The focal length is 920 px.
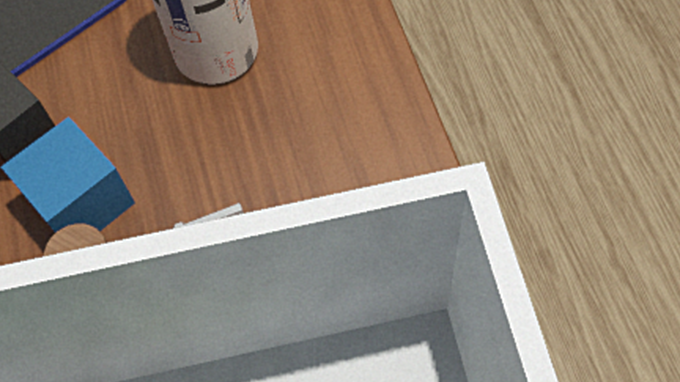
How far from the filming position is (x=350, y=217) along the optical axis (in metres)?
0.419

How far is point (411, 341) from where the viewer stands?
1.841 feet

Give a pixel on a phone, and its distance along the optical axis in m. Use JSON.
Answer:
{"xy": [36, 13], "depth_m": 0.674}

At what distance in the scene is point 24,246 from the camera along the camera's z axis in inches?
23.73

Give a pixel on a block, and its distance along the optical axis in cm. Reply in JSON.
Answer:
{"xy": [70, 179], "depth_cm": 56.4}

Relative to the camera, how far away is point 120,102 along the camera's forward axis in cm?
64.7
